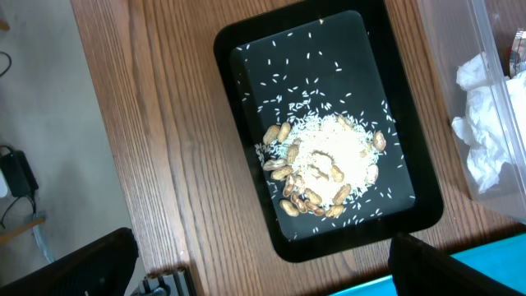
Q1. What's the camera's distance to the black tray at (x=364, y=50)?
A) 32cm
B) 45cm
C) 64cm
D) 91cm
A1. A) 32cm

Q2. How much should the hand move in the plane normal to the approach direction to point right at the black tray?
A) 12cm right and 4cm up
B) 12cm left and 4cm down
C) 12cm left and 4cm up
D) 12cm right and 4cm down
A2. A) 12cm right and 4cm up

